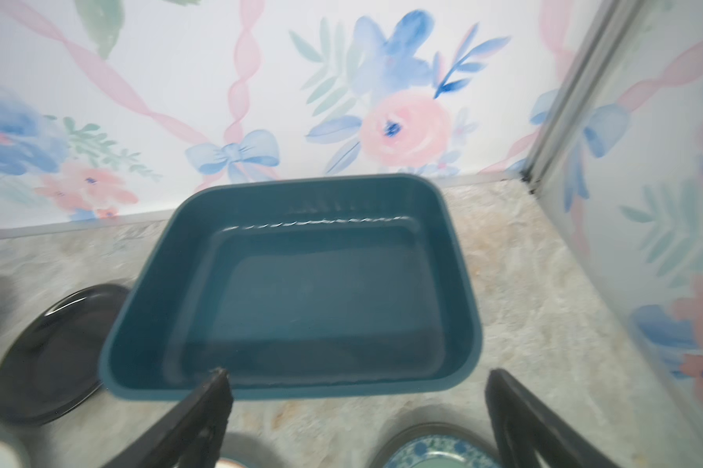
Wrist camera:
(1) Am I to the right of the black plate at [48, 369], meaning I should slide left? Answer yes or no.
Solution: Yes
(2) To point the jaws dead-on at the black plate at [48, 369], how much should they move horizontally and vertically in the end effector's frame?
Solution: 14.5 inches to the left and 7.2 inches down
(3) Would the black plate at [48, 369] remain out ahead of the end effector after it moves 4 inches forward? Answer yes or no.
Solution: Yes
